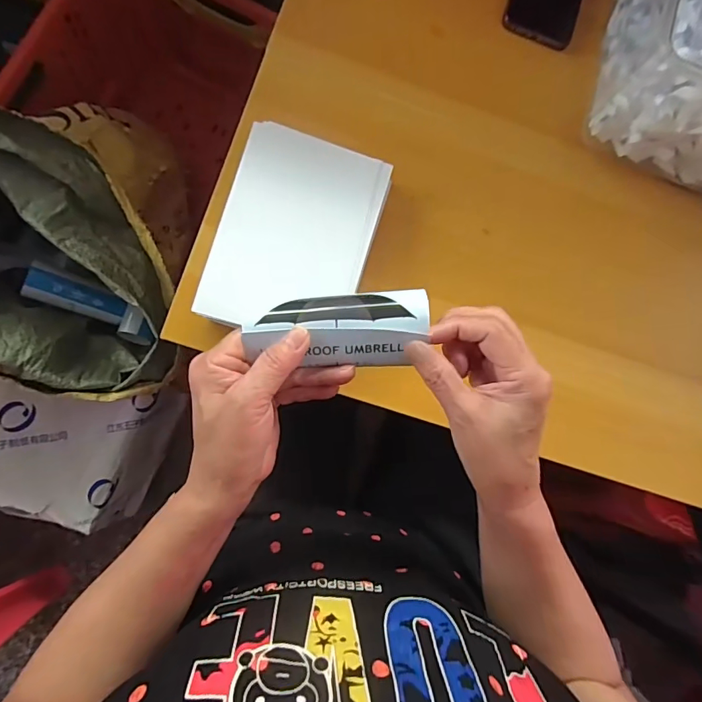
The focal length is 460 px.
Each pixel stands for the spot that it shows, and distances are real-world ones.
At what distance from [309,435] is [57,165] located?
436mm

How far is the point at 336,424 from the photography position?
566 millimetres

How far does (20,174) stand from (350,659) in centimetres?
60.3

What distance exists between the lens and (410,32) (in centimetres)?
47.4

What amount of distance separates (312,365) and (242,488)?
0.295ft

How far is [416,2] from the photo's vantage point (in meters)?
0.48

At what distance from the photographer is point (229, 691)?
22.3 cm

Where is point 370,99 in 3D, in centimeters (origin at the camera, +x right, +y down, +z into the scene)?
(1.9, -25.6, 46.8)

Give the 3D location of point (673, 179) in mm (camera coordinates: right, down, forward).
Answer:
(334, -178, 486)

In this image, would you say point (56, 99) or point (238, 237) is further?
point (56, 99)

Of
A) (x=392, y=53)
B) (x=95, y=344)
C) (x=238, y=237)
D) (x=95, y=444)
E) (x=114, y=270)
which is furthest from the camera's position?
(x=95, y=444)

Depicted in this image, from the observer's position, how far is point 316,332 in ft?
0.96

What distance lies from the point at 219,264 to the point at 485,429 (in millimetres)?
249

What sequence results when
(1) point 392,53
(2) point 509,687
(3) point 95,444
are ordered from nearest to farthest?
(2) point 509,687 → (1) point 392,53 → (3) point 95,444

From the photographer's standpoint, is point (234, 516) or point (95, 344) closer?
point (234, 516)

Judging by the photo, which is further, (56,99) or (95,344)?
(56,99)

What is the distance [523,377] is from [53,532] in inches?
39.65

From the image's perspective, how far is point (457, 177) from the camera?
48.1 cm

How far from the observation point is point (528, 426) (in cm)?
27.7

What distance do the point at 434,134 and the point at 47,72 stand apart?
2.308 feet

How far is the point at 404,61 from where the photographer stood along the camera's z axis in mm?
471

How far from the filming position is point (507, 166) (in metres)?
0.47

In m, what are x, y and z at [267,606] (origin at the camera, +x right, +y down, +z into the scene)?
(-0.051, 0.155, 0.278)
